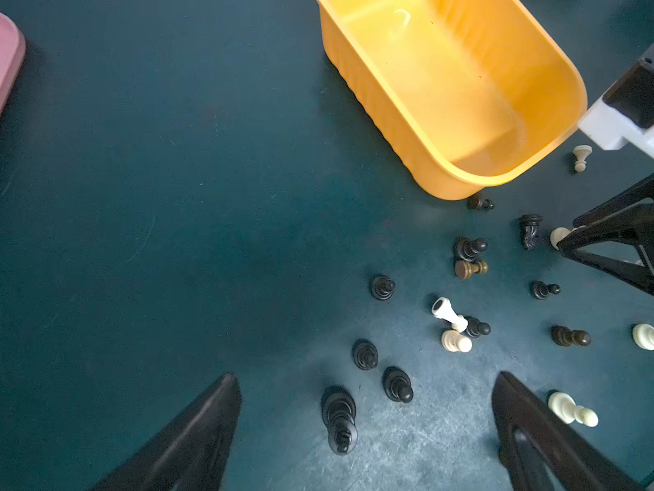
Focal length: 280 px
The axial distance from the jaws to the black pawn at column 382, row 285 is 11 cm.
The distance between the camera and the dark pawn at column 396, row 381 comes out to 20 cm.
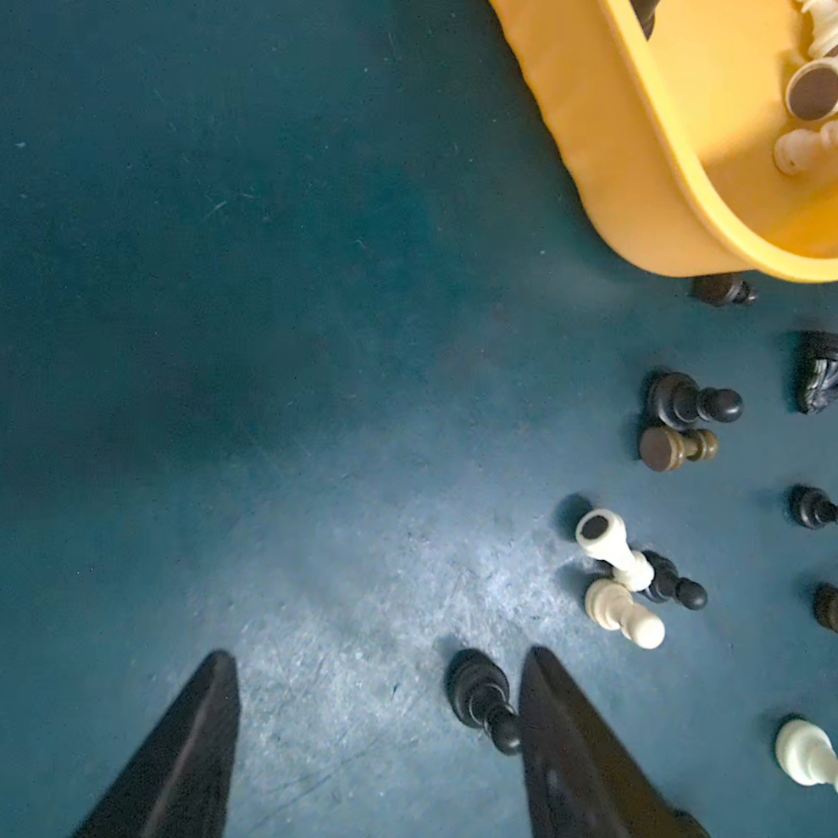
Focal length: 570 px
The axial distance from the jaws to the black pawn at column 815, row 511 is 11 cm.
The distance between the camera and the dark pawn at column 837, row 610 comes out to 22 cm.
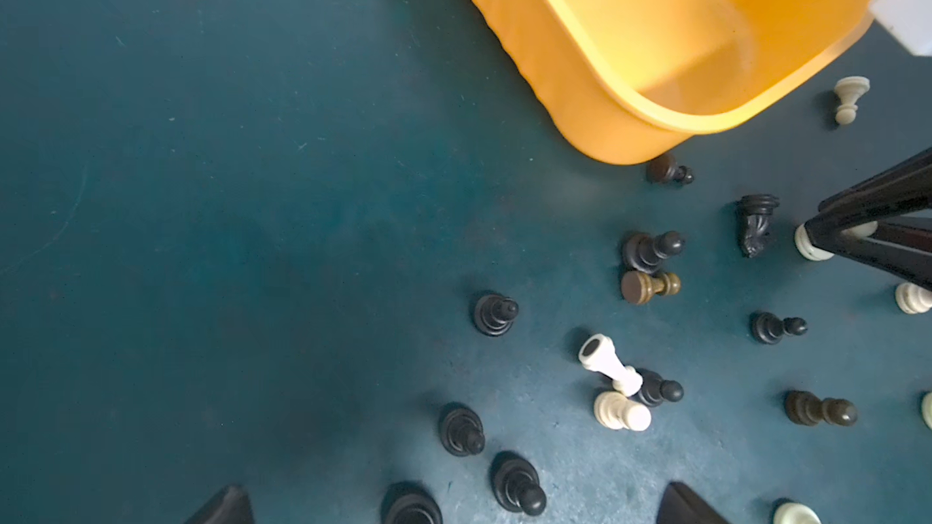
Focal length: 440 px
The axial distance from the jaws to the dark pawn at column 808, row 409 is 10 cm.
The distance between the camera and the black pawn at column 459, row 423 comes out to 19 cm.
